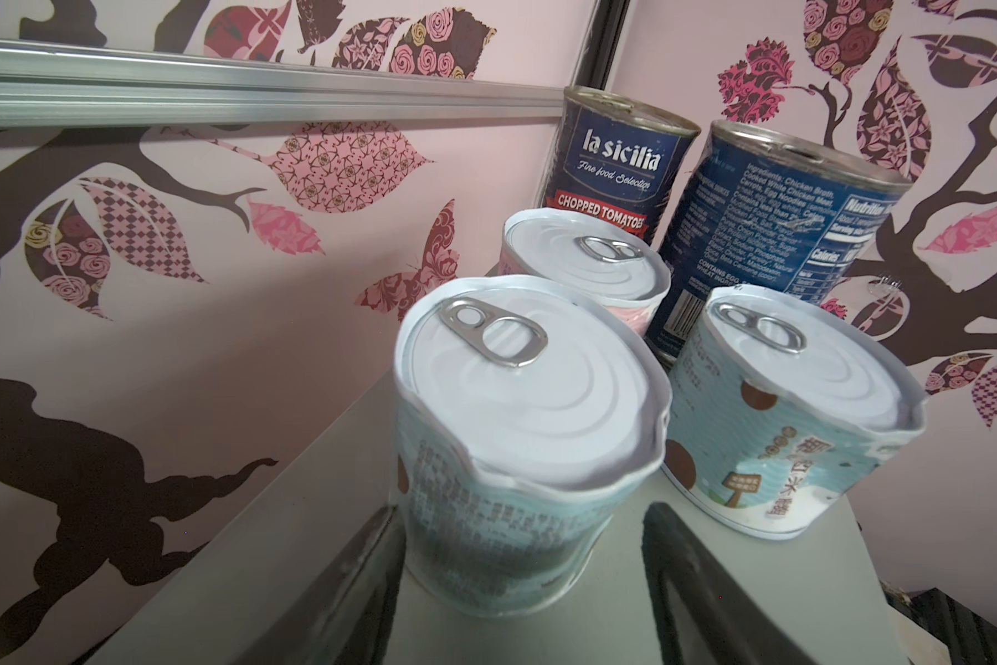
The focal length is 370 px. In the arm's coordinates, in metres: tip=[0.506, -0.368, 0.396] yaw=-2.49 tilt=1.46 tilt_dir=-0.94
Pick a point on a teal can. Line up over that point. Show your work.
Teal can: at (797, 407)
Where the gripper would land: (518, 532)
Gap right in the picture ≈ 0.082 m
Gap up in the picture ≈ 0.030 m
Picture right, in the arm's axes = (cos(yaw), sin(yaw)) = (cos(-2.49), sin(-2.49)) = (-0.795, -0.606)
Picture up, in the arm's axes = (-sin(yaw), cos(yaw)) = (0.606, -0.795)
Move = gap right * picture right + gap up * picture up = 0.082 * (-0.795, -0.606) + 0.030 * (0.606, -0.795) = (-0.047, -0.074) m
New position = tip + move = (0.506, -0.368) + (-0.047, -0.074) = (0.459, -0.442) m
Distance to move = sqrt((-0.047)^2 + (-0.074)^2) = 0.088 m
Already lined up (within 0.02 m)? 0.088 >= 0.02, so no
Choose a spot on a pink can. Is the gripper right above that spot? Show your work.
Pink can: at (560, 245)
Where the gripper would land: (518, 532)
Gap right in the picture ≈ 0.013 m
Gap up in the picture ≈ 0.099 m
Picture right, in the arm's axes = (cos(yaw), sin(yaw)) = (cos(-2.49), sin(-2.49)) = (-0.795, -0.606)
Picture up, in the arm's axes = (-sin(yaw), cos(yaw)) = (0.606, -0.795)
Move = gap right * picture right + gap up * picture up = 0.013 * (-0.795, -0.606) + 0.099 * (0.606, -0.795) = (0.050, -0.087) m
New position = tip + move = (0.506, -0.368) + (0.050, -0.087) = (0.556, -0.455) m
Distance to move = sqrt(0.050^2 + (-0.087)^2) = 0.100 m
Lined up (within 0.02 m)? 0.100 >= 0.02, so no
